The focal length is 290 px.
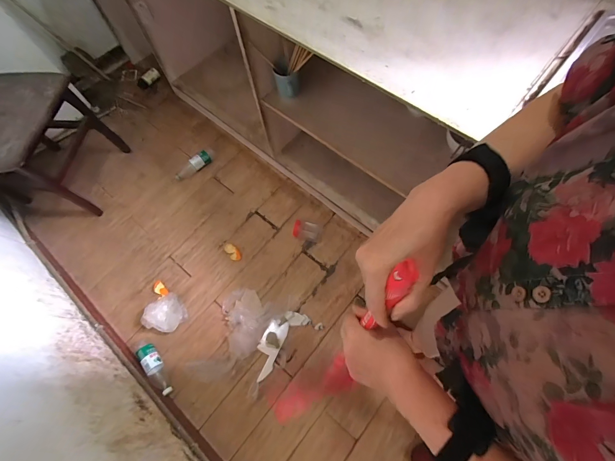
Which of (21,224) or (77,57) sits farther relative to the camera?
(77,57)

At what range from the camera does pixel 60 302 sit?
1084 mm

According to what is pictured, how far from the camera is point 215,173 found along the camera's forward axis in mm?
1525

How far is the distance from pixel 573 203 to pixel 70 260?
65.66 inches

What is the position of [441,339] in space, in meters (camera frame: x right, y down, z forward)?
(0.237, 0.192, 0.520)

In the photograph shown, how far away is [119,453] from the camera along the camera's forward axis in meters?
0.710

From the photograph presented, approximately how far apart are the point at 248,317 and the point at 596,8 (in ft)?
4.354

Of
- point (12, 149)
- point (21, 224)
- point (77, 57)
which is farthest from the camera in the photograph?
point (77, 57)

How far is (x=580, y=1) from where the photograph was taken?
2.237 feet

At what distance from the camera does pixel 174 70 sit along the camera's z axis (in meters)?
1.563

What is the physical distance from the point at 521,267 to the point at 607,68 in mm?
193

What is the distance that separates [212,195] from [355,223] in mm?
688

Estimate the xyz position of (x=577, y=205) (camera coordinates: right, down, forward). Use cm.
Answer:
(19.0, -1.8, 20.7)

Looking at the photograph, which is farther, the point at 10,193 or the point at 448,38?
the point at 10,193

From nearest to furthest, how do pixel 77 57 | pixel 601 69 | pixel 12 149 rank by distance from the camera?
pixel 601 69 → pixel 12 149 → pixel 77 57

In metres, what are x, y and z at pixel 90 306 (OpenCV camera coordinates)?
(-0.875, 0.306, 1.185)

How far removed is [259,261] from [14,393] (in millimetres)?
794

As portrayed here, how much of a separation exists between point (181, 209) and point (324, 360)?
3.041 feet

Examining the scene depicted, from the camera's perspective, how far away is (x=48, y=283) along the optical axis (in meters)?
1.131

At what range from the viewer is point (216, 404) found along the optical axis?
1.052m

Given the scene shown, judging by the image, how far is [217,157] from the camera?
152.8 centimetres

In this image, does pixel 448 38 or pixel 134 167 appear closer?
pixel 448 38

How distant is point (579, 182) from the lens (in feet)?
0.667
